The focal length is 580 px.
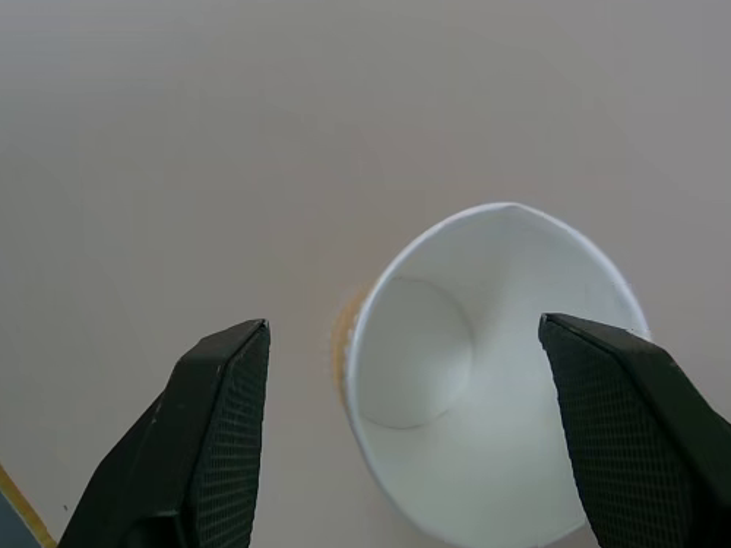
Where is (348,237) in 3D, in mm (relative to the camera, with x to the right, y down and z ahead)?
(-6, -13, 202)

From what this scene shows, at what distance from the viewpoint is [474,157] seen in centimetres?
21.4

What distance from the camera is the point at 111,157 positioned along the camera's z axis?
0.606ft

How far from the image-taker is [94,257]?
0.182 metres

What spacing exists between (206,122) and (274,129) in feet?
0.075

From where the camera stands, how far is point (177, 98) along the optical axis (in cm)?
19.0

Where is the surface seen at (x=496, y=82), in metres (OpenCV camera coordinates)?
(0.049, -0.072, 0.219)

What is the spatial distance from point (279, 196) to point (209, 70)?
0.049 m

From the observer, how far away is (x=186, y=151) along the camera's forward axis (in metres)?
0.191

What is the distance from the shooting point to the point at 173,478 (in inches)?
2.43

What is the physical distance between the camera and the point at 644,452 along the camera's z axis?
7.2 cm

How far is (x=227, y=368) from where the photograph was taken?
77 millimetres

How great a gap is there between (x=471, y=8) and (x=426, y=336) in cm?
12.5

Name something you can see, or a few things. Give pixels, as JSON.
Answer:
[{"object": "tan tapered paper cup", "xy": [490, 377]}]

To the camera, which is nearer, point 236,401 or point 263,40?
point 236,401

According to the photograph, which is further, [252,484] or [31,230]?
[31,230]

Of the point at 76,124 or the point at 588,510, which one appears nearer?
the point at 588,510

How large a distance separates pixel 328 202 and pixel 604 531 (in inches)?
5.57
